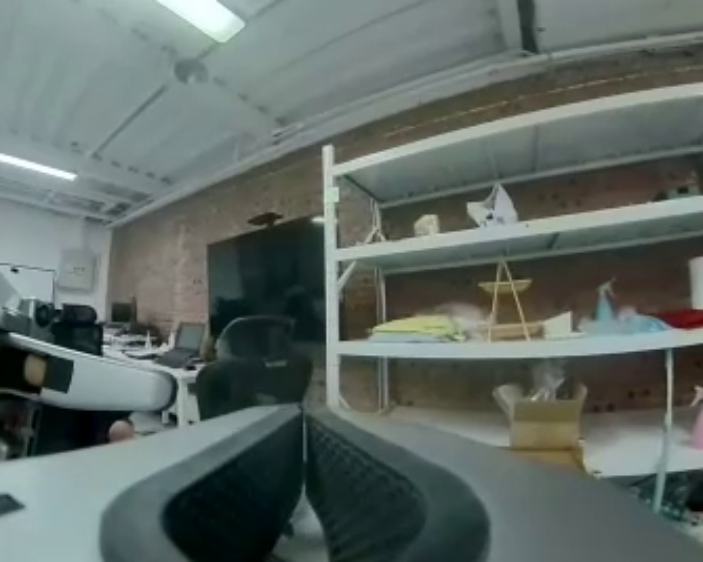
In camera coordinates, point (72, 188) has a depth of 305 cm.
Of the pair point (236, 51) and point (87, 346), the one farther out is point (87, 346).
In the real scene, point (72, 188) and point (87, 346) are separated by 246 cm, point to point.
